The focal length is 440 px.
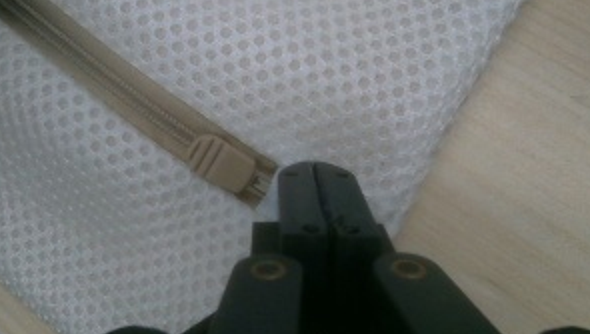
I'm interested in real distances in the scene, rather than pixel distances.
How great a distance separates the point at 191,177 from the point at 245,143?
1.7 centimetres

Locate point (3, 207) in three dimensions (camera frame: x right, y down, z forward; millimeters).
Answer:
(-87, 12, 125)

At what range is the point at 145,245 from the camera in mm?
119

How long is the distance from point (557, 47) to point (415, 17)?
0.117ft

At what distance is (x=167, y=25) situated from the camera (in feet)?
0.40

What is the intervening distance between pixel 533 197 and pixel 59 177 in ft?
0.42

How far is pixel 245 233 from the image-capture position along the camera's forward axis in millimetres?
108

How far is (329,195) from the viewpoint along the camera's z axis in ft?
0.27

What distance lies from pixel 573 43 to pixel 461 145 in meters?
0.04

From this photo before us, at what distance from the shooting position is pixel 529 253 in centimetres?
11.0

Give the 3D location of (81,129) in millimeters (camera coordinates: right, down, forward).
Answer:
(-61, -11, 121)

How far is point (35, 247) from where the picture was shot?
12.2cm

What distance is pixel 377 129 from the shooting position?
113 mm

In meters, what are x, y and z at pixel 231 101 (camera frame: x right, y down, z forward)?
(-0.018, -0.018, 0.118)

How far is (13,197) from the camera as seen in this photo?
0.12 meters

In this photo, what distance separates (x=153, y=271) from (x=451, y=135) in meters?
0.09

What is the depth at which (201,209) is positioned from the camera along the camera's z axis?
0.12m

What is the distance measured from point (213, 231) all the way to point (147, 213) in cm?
2.0
